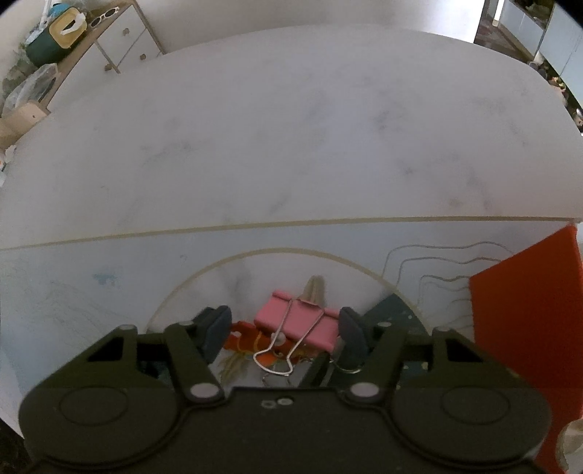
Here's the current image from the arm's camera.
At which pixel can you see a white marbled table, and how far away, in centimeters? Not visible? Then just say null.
(292, 146), 21.6cm
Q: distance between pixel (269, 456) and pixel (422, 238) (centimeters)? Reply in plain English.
The distance separating pixel (269, 456) and pixel (422, 238) is roughly 17.9cm.
